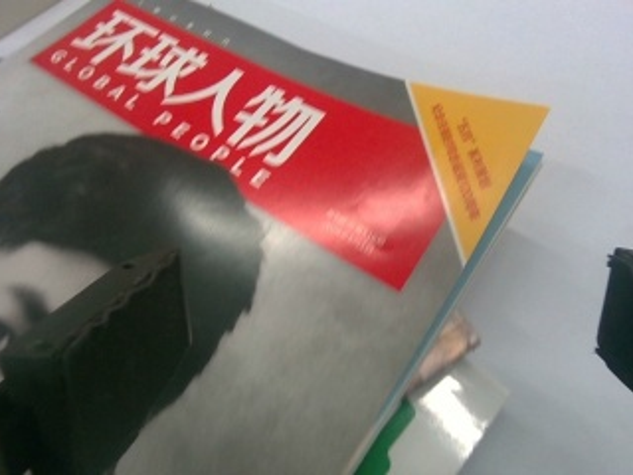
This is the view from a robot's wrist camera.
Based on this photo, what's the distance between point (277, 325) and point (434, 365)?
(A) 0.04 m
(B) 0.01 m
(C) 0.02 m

A

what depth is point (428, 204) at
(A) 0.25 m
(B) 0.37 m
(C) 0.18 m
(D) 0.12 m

D

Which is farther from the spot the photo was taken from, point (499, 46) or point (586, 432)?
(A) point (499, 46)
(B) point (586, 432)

A

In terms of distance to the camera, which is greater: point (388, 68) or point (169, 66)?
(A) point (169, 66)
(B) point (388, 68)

B

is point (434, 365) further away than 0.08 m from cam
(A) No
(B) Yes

B

